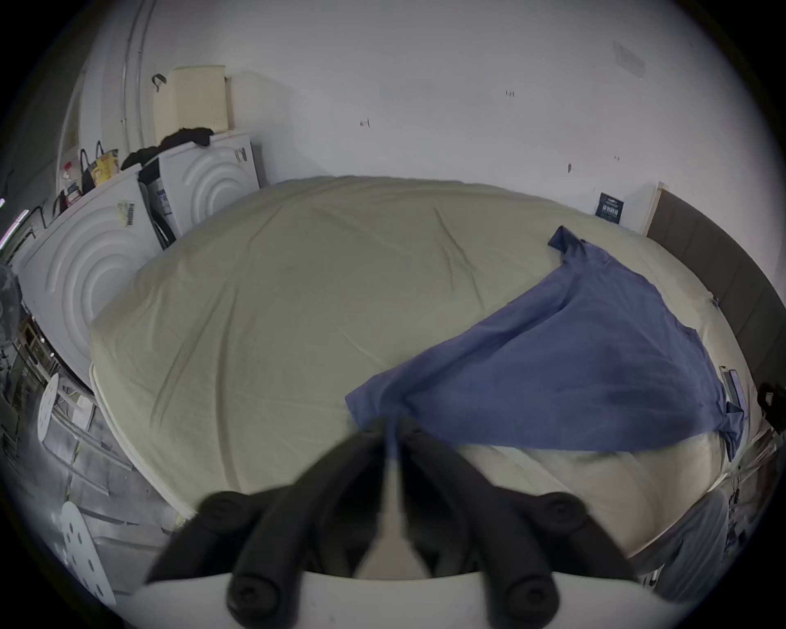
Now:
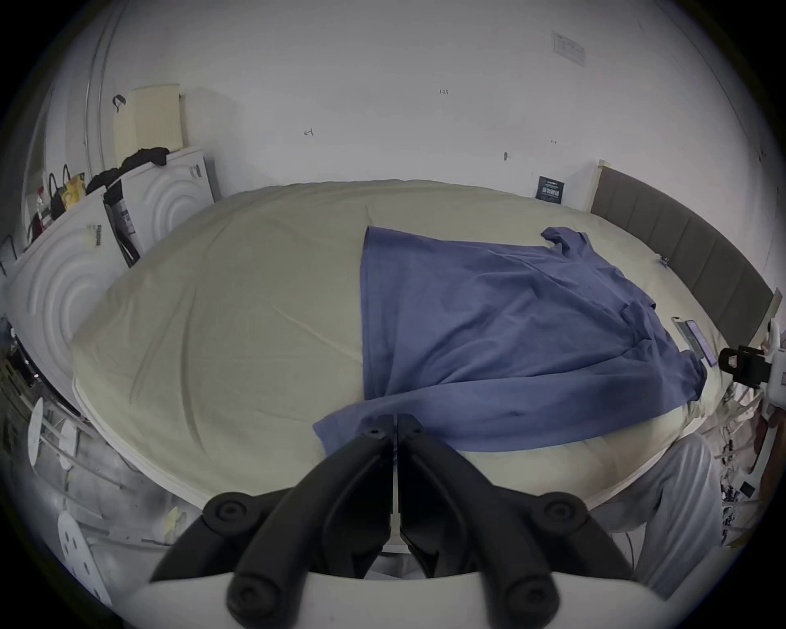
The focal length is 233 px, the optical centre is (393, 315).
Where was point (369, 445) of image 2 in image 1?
on the gripper
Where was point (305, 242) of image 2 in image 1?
[369, 244]
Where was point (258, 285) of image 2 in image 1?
[313, 293]
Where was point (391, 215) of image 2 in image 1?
[463, 222]
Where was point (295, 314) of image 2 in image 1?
[366, 343]
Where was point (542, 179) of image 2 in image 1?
[603, 196]
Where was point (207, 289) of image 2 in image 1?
[248, 290]
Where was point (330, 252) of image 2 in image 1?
[402, 260]
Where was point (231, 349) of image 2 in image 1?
[280, 382]
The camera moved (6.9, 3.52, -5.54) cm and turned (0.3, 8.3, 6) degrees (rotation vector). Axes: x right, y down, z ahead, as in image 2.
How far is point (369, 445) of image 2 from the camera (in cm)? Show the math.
Same point in image 1: it moves with the camera, so can't triangulate
Depth: about 8.0 cm
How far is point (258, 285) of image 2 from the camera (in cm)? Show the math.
Same point in image 1: (313, 293)
Lens distortion: too large to triangulate
Depth: about 33.4 cm
